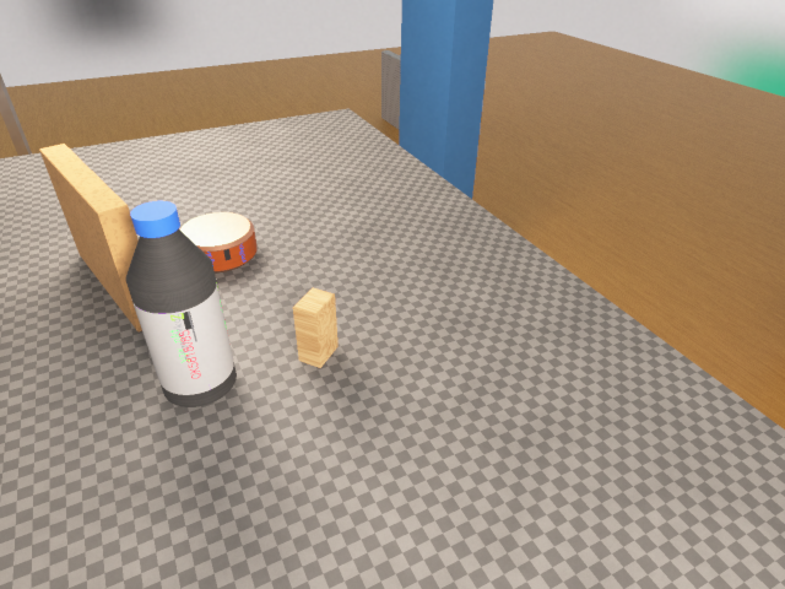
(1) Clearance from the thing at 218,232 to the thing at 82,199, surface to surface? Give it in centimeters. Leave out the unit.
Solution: 5.9
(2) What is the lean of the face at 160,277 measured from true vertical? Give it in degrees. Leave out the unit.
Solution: 29
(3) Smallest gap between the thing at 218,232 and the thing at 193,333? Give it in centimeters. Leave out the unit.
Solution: 13.4
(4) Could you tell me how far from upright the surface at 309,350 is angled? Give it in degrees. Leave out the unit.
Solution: 0
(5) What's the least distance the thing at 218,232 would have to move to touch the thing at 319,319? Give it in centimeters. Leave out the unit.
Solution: 15.6
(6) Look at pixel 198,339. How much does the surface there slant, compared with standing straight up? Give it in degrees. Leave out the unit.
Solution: 0
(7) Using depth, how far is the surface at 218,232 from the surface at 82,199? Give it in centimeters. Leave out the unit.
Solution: 15.6
